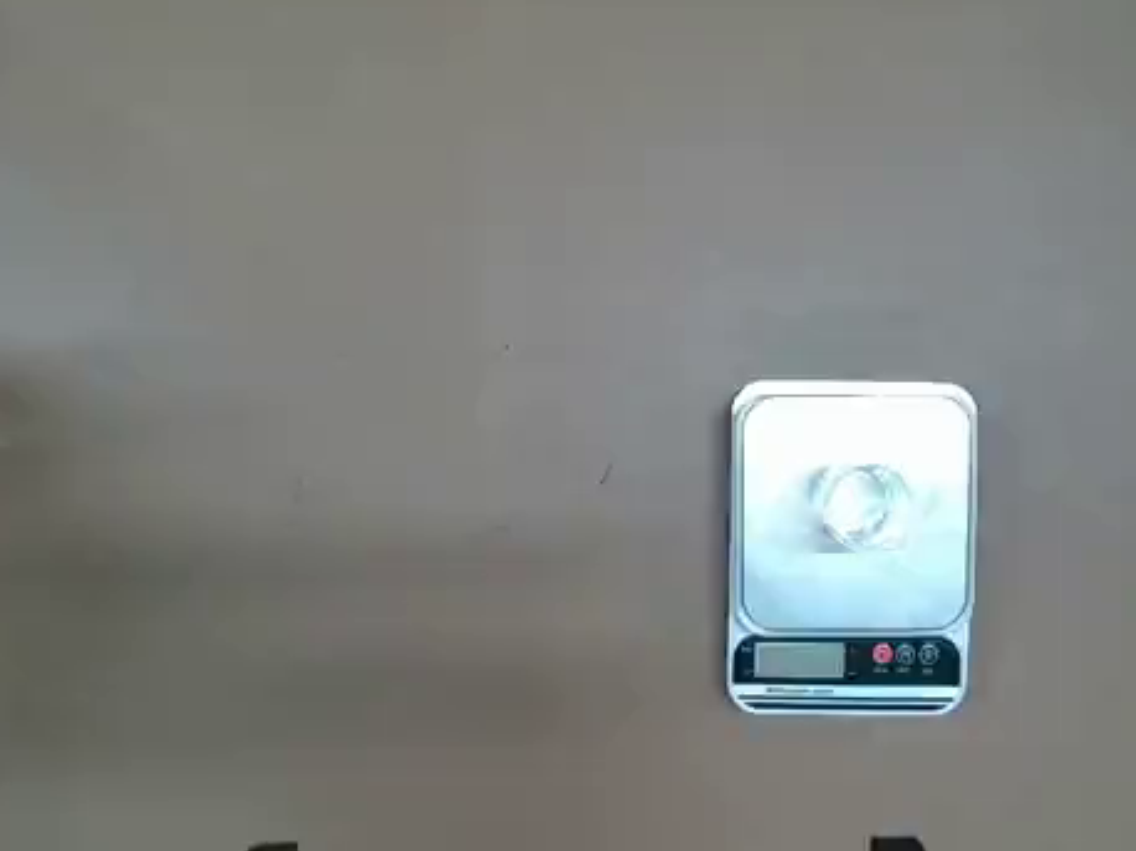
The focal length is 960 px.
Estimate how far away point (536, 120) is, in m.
0.58
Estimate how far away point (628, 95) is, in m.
0.58
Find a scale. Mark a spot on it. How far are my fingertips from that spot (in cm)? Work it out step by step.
Where the fingertips would meet: at (595, 844), depth ≈ 15.6 cm
Scale: at (852, 514), depth ≈ 56.3 cm
Ahead = object depth − fingertip depth = 56.3 − 15.6 = 40.7 cm
Right of the fingertips ≈ 12.8 cm
Down from the fingertips ≈ -5.1 cm
Straight-line distance = √(ahead² + right² + down²) = √(40.7² + 12.8² + (-5.1)²) = 43.0 cm
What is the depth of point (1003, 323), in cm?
58.9
